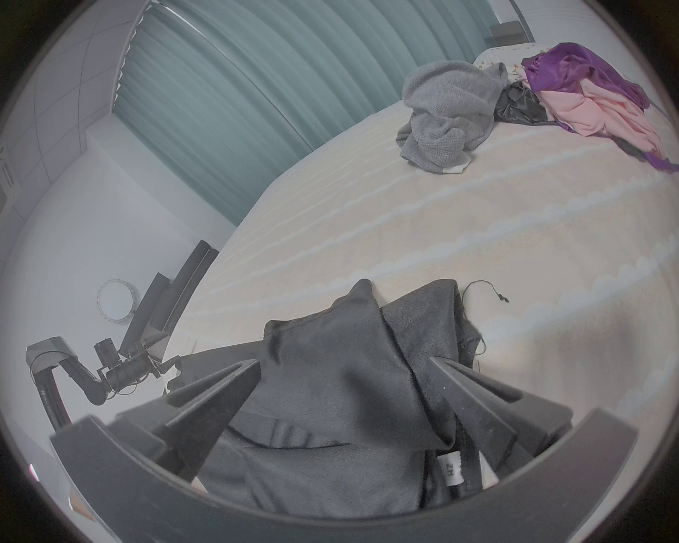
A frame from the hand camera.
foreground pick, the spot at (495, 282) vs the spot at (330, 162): The spot at (495, 282).
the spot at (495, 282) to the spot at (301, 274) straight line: 0.226 m.
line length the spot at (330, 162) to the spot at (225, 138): 1.655 m.
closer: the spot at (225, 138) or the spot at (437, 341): The spot at (437, 341).
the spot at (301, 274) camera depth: 0.261 m.
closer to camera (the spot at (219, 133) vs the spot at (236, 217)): The spot at (219, 133).
